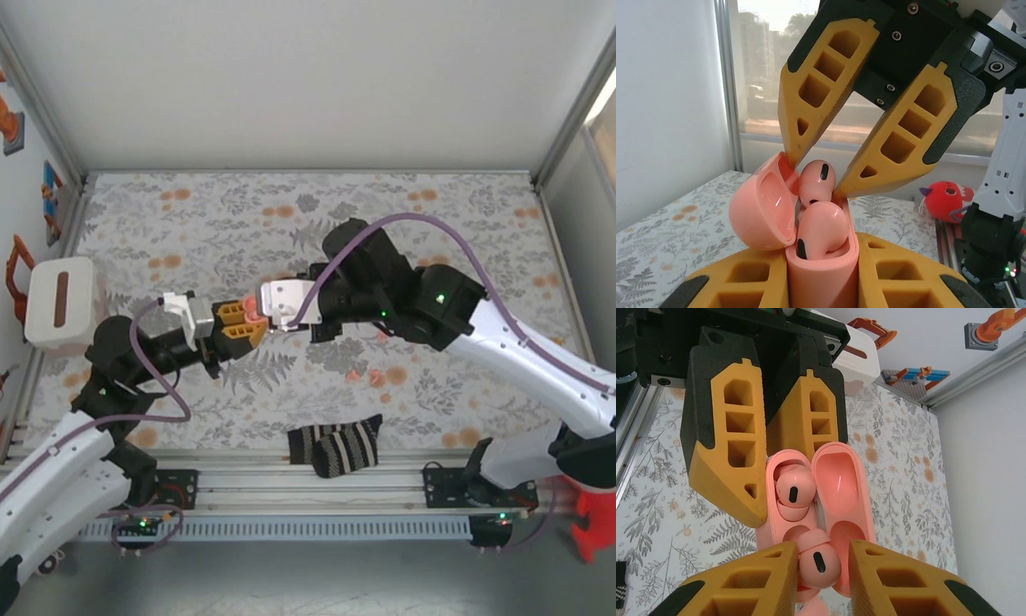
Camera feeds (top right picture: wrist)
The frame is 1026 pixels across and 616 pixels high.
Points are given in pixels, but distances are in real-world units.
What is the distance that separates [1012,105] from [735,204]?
1.451 feet

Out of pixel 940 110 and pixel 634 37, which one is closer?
pixel 940 110

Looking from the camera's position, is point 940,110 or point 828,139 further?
point 828,139

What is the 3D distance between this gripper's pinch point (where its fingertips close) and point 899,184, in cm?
4.0

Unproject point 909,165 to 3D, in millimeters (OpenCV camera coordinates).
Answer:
(35, 5, 97)

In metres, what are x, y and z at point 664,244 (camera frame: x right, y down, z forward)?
(-0.336, 0.199, 0.547)

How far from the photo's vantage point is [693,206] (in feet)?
2.303

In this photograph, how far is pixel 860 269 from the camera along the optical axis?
69 millimetres

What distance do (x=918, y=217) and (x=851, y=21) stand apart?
640mm

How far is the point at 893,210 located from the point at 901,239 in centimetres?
12.2

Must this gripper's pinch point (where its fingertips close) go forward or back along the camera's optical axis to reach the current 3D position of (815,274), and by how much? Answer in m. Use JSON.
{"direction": "back", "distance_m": 0.028}

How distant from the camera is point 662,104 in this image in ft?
2.287

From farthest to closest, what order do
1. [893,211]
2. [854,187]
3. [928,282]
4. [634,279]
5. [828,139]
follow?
1. [828,139]
2. [893,211]
3. [634,279]
4. [854,187]
5. [928,282]

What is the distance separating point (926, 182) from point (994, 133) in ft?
0.773

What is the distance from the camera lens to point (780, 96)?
0.342 ft

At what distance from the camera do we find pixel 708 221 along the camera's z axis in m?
0.631

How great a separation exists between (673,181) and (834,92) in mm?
805

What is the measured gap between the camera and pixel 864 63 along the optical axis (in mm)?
123

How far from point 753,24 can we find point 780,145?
0.415 metres

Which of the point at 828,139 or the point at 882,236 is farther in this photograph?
the point at 828,139

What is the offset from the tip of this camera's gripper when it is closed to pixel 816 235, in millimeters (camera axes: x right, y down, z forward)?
(-2, -12, -23)

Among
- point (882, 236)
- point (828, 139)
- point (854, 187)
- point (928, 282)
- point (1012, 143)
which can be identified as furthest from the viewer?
point (828, 139)

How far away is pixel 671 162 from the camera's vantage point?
74.7 cm

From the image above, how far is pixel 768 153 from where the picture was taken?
3.165ft

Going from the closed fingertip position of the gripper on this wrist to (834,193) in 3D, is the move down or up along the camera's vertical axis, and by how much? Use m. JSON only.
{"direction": "up", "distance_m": 0.019}

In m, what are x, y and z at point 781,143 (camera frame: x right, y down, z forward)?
(-0.134, -0.039, 0.925)

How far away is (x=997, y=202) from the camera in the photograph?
0.395 metres
